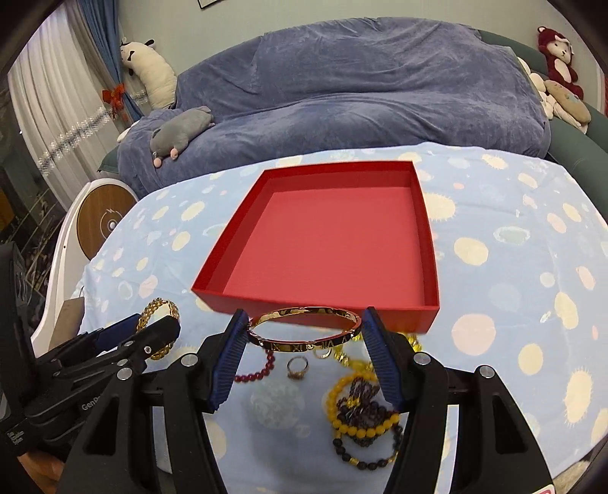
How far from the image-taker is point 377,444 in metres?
0.14

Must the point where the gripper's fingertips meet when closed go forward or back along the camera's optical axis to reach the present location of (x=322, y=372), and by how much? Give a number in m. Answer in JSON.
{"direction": "forward", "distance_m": 0.066}

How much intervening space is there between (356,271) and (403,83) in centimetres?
115.0

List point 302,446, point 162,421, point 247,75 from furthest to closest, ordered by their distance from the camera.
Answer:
1. point 247,75
2. point 162,421
3. point 302,446

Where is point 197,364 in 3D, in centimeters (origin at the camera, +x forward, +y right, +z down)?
(7.1, -3.8, 3.8)

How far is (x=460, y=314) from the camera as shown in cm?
19.2

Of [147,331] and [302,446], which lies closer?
[147,331]

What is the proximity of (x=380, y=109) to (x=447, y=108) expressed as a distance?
11.33 inches

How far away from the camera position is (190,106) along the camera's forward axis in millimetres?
1257

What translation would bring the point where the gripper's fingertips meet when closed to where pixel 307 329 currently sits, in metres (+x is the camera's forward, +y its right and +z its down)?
(0.098, 0.002, 0.036)

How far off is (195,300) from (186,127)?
1.14 metres

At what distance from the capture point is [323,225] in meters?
0.32

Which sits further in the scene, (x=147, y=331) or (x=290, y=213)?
(x=290, y=213)

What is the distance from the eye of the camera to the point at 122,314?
0.30 meters

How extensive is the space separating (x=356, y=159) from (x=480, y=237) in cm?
28.0

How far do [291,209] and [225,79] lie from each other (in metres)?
1.40

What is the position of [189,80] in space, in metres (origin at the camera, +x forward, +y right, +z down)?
(1.173, -0.822, -1.240)

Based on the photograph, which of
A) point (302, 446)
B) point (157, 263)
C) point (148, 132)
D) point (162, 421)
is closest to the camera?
point (302, 446)

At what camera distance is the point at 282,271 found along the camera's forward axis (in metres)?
0.28

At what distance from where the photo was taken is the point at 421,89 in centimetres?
84.3

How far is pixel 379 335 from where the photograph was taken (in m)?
0.09

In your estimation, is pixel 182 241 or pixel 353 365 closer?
pixel 353 365

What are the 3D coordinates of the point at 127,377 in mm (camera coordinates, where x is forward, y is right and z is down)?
(58, -64, 44)

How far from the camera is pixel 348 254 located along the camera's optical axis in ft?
0.91

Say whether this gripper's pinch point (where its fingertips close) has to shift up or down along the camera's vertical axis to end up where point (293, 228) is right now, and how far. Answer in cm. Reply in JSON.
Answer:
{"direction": "up", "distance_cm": 7.5}

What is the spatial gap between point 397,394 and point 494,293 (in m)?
0.21

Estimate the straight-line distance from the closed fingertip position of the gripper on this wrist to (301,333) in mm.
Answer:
104
